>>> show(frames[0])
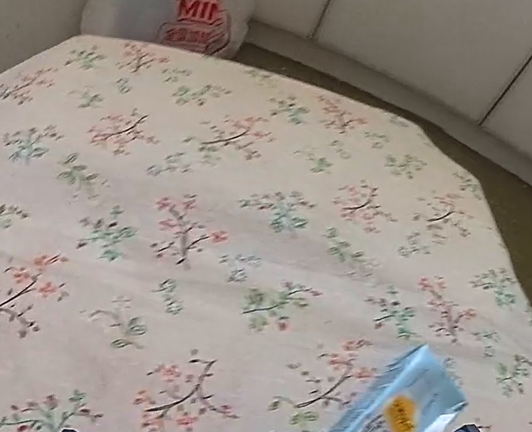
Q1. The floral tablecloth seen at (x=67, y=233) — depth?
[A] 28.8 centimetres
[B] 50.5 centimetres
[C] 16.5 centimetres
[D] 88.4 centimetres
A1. A

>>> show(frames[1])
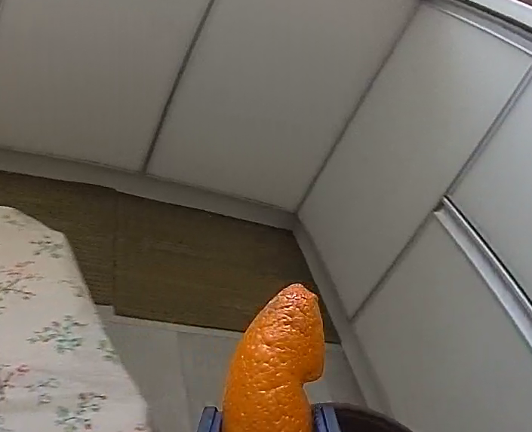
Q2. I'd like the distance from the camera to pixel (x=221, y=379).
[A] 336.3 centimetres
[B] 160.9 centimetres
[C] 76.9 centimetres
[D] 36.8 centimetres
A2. C

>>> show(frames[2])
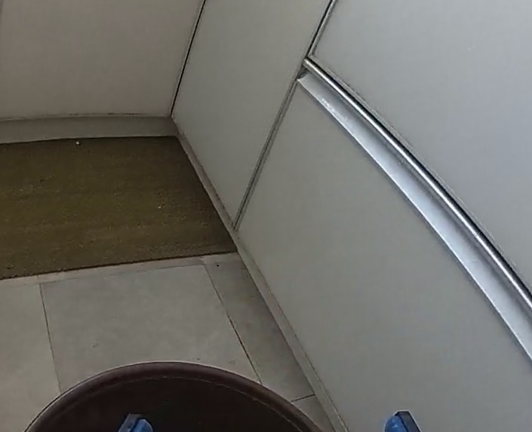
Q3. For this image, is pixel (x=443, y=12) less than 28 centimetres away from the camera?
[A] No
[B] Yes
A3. A

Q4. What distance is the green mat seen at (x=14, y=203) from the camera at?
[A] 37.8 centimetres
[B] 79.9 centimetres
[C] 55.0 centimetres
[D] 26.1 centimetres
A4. B

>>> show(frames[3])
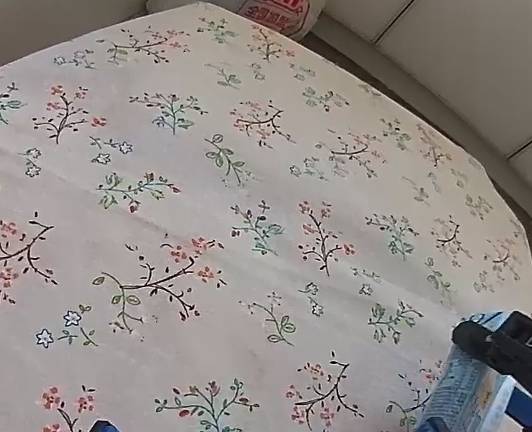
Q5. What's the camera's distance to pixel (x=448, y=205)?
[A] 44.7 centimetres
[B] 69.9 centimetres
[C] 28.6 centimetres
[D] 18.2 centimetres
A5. A

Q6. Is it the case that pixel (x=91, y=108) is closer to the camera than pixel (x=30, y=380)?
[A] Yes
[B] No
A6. B

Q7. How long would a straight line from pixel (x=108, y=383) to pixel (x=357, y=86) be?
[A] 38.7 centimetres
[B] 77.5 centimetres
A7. A

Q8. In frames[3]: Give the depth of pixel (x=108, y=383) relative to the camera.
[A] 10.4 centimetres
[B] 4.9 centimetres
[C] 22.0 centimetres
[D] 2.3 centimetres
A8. C

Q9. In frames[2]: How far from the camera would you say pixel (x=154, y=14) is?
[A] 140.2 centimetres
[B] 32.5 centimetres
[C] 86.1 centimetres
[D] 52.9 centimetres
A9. C

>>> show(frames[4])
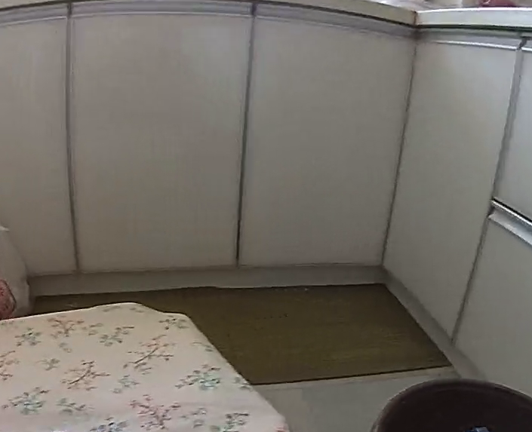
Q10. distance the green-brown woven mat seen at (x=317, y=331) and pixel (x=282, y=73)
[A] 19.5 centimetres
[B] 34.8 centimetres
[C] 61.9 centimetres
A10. C

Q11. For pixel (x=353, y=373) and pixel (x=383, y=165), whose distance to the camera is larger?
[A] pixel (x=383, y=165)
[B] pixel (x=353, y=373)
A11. A

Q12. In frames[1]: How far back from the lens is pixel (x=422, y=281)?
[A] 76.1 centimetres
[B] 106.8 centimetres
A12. A

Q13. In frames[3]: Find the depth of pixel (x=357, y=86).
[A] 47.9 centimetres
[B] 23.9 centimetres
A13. A

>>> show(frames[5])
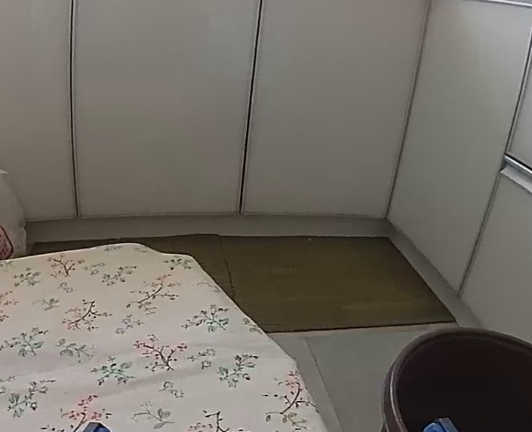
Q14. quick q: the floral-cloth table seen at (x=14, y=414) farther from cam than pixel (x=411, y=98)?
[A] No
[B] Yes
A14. A

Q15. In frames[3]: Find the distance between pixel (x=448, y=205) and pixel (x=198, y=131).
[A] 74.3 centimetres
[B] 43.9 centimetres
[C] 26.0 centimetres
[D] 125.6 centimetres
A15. C

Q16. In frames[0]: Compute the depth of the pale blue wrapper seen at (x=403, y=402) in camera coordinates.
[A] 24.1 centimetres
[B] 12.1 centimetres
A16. A

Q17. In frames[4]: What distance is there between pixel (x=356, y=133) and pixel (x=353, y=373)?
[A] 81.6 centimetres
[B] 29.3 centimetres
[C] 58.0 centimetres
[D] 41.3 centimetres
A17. C

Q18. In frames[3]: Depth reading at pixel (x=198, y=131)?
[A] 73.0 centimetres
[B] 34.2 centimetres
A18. B

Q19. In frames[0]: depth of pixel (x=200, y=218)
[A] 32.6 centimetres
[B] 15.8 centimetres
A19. A

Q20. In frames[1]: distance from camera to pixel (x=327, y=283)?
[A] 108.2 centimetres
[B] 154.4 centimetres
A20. A

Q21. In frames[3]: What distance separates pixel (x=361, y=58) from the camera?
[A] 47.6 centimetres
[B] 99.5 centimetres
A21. B

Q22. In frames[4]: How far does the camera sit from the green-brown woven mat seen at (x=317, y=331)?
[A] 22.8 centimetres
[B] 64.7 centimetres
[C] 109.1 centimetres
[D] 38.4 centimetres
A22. C

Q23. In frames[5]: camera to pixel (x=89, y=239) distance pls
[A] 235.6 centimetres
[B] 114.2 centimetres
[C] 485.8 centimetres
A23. B

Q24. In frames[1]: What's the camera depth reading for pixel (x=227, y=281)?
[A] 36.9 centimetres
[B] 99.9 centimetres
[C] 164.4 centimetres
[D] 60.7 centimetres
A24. B

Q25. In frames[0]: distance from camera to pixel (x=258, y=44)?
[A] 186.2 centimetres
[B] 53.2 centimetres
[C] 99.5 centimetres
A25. C

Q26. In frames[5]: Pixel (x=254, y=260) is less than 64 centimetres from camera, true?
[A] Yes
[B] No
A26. B

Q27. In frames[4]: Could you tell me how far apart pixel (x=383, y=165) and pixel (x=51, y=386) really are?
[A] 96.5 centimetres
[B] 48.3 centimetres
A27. A

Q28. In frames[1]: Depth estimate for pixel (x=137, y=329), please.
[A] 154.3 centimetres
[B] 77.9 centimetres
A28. B

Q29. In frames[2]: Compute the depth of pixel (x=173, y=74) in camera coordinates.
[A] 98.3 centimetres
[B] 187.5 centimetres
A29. A

